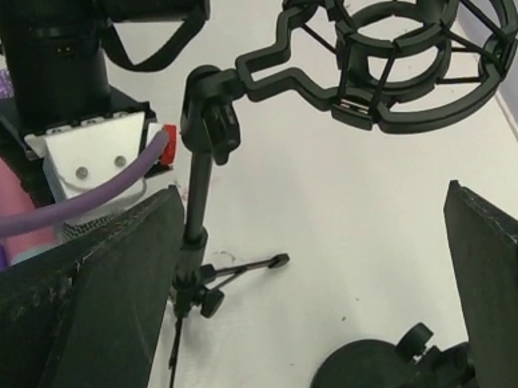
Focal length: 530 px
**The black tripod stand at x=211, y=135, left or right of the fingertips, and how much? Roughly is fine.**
Left: 0.04 m.

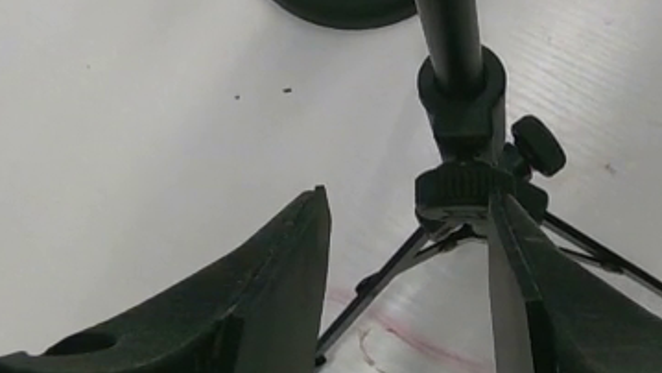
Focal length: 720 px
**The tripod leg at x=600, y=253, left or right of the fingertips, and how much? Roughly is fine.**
Right: 0.08 m.

